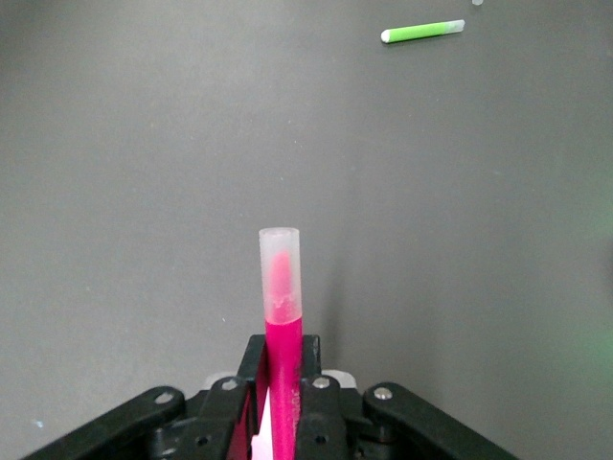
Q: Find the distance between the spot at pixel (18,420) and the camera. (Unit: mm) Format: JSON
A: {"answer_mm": 291}
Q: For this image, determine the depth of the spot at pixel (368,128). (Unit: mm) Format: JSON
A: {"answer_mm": 449}
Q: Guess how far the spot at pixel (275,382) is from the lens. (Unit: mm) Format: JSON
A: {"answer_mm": 148}
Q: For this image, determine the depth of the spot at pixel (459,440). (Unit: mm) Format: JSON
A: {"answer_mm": 91}
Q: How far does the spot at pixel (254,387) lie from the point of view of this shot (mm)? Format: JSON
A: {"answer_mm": 126}
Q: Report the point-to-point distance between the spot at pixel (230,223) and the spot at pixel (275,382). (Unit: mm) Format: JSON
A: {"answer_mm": 249}
